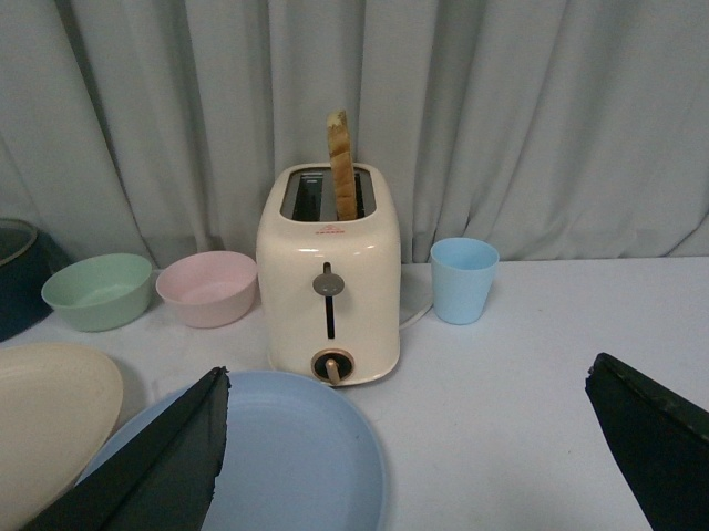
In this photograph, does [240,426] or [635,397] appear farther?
[240,426]

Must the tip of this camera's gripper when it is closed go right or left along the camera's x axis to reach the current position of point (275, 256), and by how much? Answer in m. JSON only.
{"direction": "left", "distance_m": 0.074}

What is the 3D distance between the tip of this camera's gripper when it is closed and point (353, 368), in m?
0.322

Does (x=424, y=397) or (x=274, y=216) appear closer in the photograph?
(x=274, y=216)

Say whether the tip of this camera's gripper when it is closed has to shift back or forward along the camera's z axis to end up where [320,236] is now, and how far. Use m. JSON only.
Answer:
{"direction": "forward", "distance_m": 0.271}

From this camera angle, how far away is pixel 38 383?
0.440 meters

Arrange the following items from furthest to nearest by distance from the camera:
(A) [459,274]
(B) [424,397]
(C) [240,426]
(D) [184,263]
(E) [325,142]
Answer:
(D) [184,263] → (E) [325,142] → (A) [459,274] → (B) [424,397] → (C) [240,426]

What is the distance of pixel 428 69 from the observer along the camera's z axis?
462mm

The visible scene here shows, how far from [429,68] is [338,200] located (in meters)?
0.182

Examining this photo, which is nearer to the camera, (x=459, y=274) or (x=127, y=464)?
(x=127, y=464)

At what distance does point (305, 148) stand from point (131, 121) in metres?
0.199

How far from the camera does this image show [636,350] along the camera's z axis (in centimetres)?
48.9

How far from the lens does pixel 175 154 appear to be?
0.504 meters

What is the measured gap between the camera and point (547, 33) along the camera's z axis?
0.453 meters

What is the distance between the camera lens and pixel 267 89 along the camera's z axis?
48.4cm

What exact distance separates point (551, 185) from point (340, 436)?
1.349ft

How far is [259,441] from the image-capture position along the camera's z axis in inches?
15.06

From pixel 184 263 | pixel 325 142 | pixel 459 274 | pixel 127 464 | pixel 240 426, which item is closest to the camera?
pixel 127 464

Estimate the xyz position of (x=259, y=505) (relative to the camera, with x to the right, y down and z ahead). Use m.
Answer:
(-0.073, 0.179, 0.334)

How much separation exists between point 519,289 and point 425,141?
231mm

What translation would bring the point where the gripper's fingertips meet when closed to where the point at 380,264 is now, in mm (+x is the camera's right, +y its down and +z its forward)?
(13, -27, 271)

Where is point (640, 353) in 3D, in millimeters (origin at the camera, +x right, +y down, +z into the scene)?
(316, 92, 484)

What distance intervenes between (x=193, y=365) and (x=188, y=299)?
12.0 cm

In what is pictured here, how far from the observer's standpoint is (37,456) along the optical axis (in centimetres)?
37.1

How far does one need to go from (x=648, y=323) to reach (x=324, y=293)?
1.379ft

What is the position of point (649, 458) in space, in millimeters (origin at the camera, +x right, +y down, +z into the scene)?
(54, 34, 80)

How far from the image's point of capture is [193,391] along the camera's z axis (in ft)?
0.296
